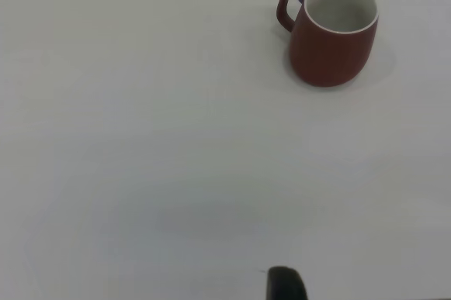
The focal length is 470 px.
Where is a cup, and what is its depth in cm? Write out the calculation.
Position in the image: (332, 39)
Edge pixels: (289, 43), (372, 43)
Apparent span = 372 - 289 = 83 px
True span ≈ 9.2 cm
Depth = focal length × true span / apparent span = 470 × 9.2 / 83 = 52.1 cm
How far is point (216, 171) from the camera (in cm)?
52.7
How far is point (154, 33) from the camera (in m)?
0.62
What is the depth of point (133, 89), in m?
0.58
